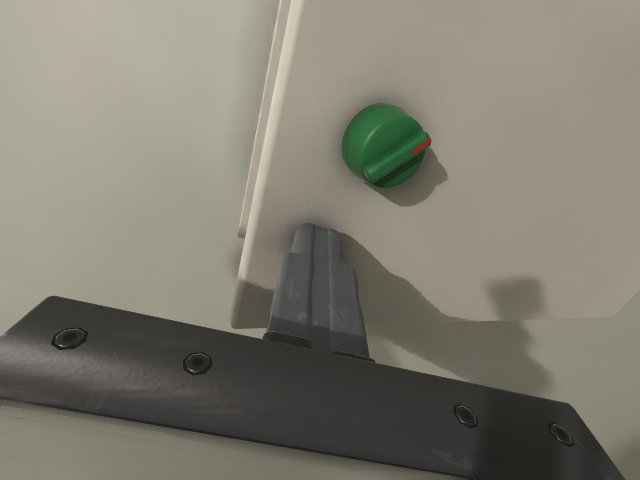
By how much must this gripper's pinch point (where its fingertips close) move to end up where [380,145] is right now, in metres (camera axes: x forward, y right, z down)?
(-0.033, 0.024, -0.037)

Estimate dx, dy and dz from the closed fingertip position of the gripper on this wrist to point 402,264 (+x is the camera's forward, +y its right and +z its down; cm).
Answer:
(3.0, 4.8, 1.2)

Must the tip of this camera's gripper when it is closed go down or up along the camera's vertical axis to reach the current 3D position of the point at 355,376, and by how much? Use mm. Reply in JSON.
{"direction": "down", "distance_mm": 24}

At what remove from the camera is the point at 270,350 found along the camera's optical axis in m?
0.063

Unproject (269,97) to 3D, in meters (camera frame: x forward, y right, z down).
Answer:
(0.204, -0.032, -0.089)

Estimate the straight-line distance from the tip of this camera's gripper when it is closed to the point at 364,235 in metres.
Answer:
0.027

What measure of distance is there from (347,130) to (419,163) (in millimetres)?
31

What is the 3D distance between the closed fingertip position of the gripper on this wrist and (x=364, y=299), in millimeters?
56

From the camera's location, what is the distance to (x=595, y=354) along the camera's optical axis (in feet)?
1.862

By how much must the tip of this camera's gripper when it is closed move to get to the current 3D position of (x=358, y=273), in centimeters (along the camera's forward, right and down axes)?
(2.4, 2.3, 1.6)

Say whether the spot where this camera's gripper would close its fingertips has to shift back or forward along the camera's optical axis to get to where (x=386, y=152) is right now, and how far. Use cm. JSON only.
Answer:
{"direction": "back", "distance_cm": 3.0}

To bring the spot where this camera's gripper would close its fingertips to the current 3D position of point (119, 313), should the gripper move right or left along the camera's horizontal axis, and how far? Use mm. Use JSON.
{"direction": "left", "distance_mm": 35}

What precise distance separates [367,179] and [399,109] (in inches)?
1.12

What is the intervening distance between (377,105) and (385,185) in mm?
31

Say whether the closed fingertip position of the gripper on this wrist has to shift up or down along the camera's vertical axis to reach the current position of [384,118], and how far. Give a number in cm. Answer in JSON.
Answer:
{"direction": "up", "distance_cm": 4.6}

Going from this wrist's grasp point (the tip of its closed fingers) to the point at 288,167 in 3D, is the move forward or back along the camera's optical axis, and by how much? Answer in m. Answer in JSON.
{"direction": "back", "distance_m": 0.021}

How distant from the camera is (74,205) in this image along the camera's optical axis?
14.26 inches

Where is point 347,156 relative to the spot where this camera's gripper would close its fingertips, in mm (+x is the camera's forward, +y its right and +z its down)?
(-23, 13, -35)

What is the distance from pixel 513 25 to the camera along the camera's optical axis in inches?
5.06

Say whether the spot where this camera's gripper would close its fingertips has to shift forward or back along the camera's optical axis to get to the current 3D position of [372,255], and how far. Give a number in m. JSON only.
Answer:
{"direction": "forward", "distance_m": 0.020}
